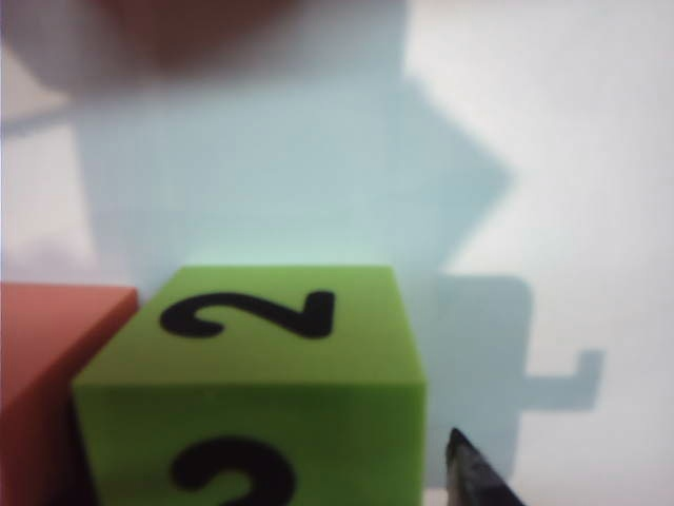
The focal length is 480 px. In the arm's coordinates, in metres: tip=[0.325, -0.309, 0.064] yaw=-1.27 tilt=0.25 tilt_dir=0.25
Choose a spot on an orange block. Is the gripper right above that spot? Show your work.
Orange block: pixel (57, 326)
Where the gripper would land: (308, 375)
Gap right in the image ≈ -0.045 m
Gap up in the image ≈ 0.023 m
Image right, in the arm's axes = (cos(yaw), sin(yaw)) = (cos(-1.27), sin(-1.27)) = (0.296, -0.955)
Image up, in the arm's axes = (-sin(yaw), cos(yaw)) = (0.955, 0.296)
Move = gap right * image right + gap up * image up = -0.045 * (0.296, -0.955) + 0.023 * (0.955, 0.296) = (0.009, 0.050) m
Goal = tip + move = (0.325, -0.309) + (0.009, 0.050) = (0.334, -0.259) m
Distance to move = sqrt(0.009^2 + 0.050^2) = 0.051 m
Lined up (within 0.02 m)? 0.051 >= 0.02, so no
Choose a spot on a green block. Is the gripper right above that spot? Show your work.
Green block: pixel (260, 385)
Where the gripper would land: (308, 375)
Gap right in the image ≈ -0.003 m
Gap up in the image ≈ 0.027 m, after correcting for the viewing angle (in raw pixels, the point is below the landing spot)
Image right, in the arm's axes = (cos(yaw), sin(yaw)) = (cos(-1.27), sin(-1.27)) = (0.296, -0.955)
Image up, in the arm's axes = (-sin(yaw), cos(yaw)) = (0.955, 0.296)
Move = gap right * image right + gap up * image up = -0.003 * (0.296, -0.955) + 0.027 * (0.955, 0.296) = (0.025, 0.011) m
Goal = tip + move = (0.325, -0.309) + (0.025, 0.011) = (0.350, -0.298) m
Distance to move = sqrt(0.025^2 + 0.011^2) = 0.027 m
Lined up (within 0.02 m)? 0.027 >= 0.02, so no
